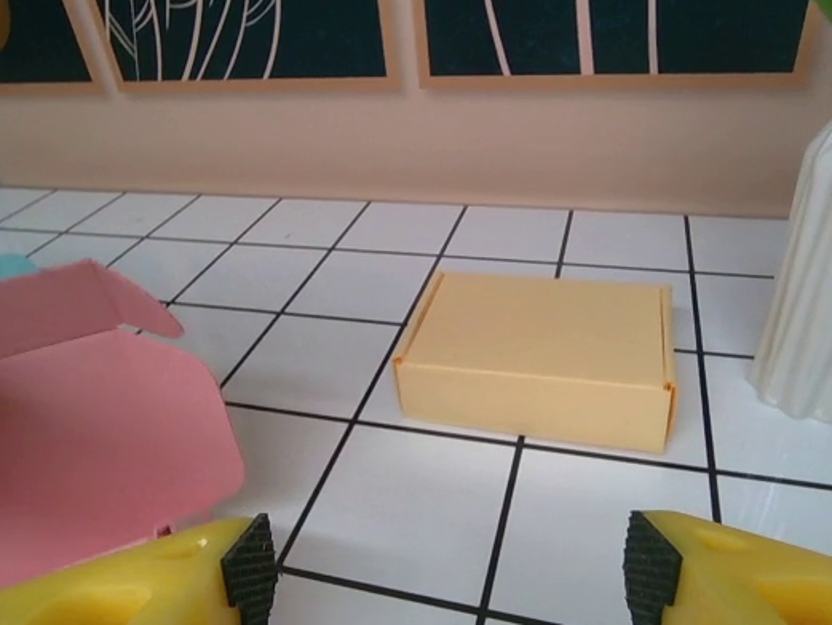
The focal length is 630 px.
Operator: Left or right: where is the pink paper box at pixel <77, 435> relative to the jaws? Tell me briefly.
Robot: Left, as far as I can tell.
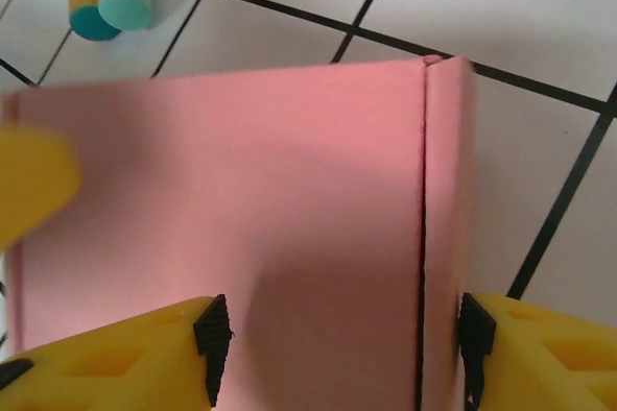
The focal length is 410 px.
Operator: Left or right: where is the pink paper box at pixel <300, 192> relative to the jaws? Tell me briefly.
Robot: Left, as far as I can tell.
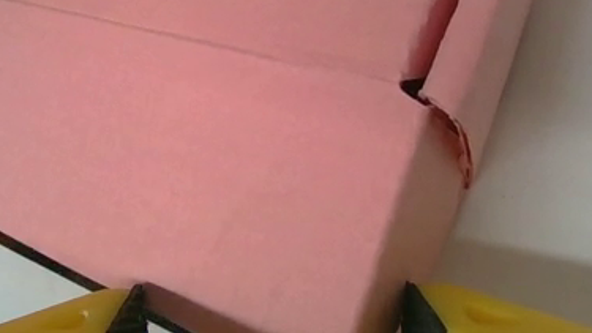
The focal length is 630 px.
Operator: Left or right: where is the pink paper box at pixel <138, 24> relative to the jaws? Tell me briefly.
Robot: Left, as far as I can tell.
